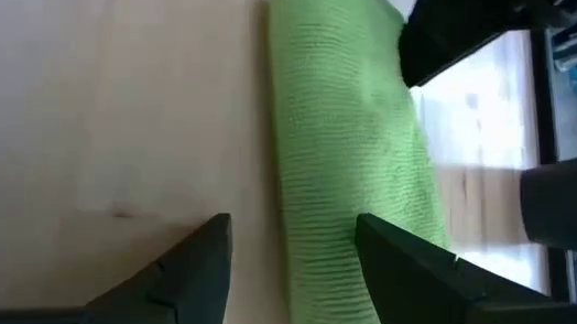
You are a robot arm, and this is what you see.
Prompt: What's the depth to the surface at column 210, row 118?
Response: 9.6 centimetres.

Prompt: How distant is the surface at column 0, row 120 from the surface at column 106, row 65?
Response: 2.4 centimetres.

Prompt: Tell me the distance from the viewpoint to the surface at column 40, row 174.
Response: 6.5 centimetres.

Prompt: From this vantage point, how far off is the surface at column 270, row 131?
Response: 11.7 centimetres.

